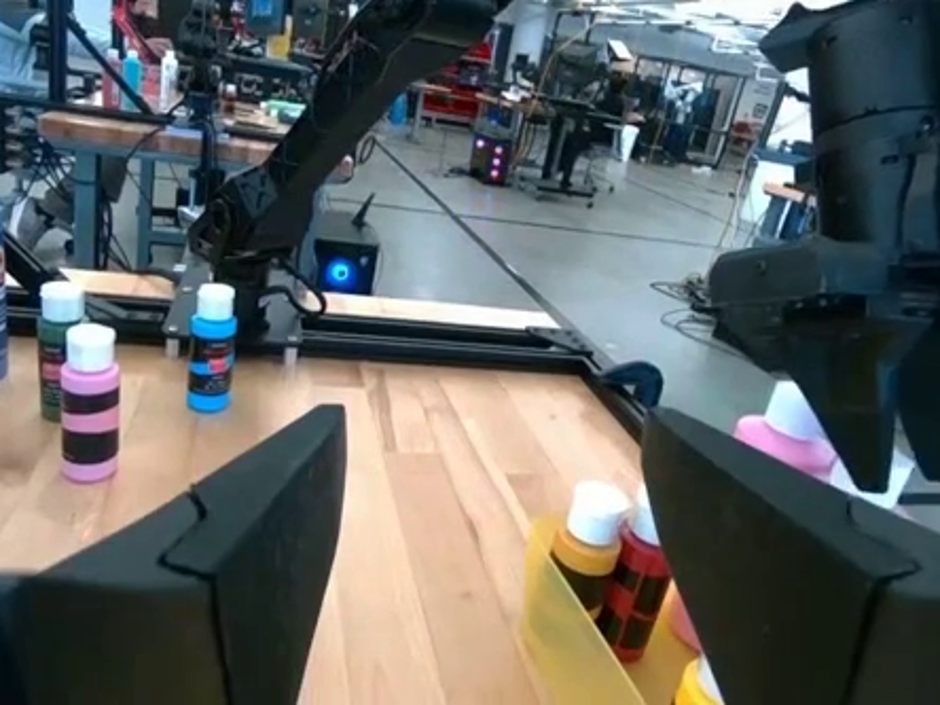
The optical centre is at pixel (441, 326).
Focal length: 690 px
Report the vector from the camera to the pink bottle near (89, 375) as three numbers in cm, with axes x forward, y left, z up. [41.9, 21.2, -3.5]
